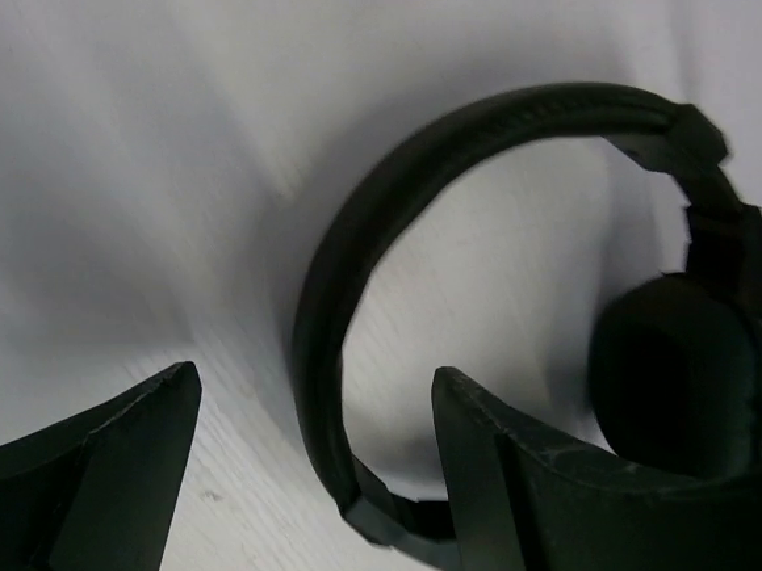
**Question:** Is the headphones @ (675, 345) closer to the image's left edge than to its right edge?
a. yes b. no
**Answer:** b.

**Question:** Sweeping your gaze up the frame from its lower edge, which would you notice first, the padded headband @ (670, 139) or the headphones @ (675, 345)?
a. the padded headband b. the headphones
**Answer:** b.

**Question:** To fix the centring error on the padded headband @ (670, 139), should the camera be rotated left or right?
a. left b. right
**Answer:** b.

**Question:** In a NumPy image array indexed as img[row, col] with row 0 at the top, is the row index of the headphones @ (675, 345) smaller than that of the padded headband @ (670, 139)?
a. no b. yes
**Answer:** a.

